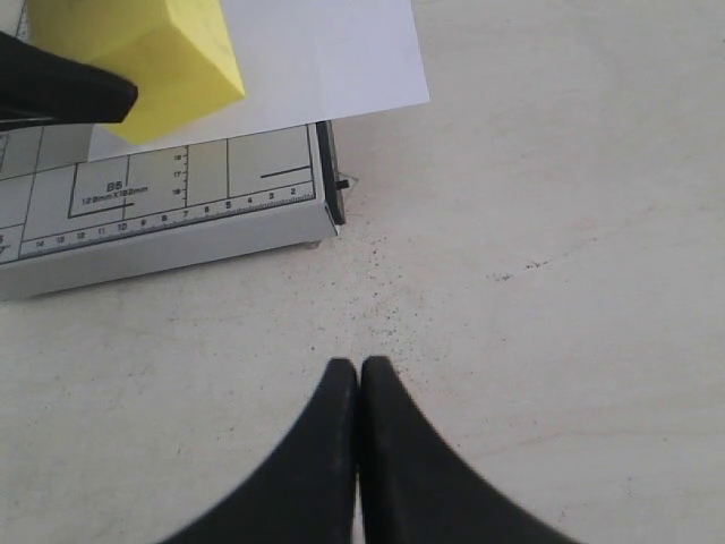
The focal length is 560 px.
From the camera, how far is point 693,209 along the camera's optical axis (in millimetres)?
246

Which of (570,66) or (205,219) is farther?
(570,66)

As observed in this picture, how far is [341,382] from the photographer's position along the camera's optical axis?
4.02 inches

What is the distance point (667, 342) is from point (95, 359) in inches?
9.85

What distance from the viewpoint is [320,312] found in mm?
256

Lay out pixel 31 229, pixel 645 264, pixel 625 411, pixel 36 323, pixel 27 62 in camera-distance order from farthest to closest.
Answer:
pixel 36 323, pixel 31 229, pixel 645 264, pixel 625 411, pixel 27 62

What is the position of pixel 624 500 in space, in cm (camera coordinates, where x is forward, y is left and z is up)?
(20.1, -9.4, -8.9)

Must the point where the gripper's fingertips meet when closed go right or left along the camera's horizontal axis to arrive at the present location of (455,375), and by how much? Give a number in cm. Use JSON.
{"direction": "right", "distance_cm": 4.0}

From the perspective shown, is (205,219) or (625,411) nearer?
(625,411)

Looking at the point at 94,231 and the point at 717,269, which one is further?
the point at 94,231

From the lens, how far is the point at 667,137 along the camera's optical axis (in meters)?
0.26

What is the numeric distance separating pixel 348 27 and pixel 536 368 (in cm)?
19.2

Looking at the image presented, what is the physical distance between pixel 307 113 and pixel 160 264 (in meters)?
0.10

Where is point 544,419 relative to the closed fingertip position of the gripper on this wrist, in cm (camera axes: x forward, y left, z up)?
(9.8, -7.2, -3.4)

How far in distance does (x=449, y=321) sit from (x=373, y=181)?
83 mm

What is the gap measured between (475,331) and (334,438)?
164 millimetres

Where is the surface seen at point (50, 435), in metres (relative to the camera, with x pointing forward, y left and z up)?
(0.252, 0.139, -0.083)

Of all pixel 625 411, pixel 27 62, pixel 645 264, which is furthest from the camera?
pixel 645 264

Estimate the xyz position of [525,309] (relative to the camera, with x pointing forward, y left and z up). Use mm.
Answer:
(239, -70, -26)

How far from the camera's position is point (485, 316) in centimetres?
24.1

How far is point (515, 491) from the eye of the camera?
208mm

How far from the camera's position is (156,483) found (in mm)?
234

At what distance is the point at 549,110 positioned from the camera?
11.14 inches

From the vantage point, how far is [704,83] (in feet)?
0.90

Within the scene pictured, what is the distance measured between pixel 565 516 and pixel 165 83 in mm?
236

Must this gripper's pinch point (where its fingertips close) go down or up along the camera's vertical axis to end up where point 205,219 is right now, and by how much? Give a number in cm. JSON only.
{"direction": "up", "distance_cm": 4.5}

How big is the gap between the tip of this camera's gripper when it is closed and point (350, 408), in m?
0.03
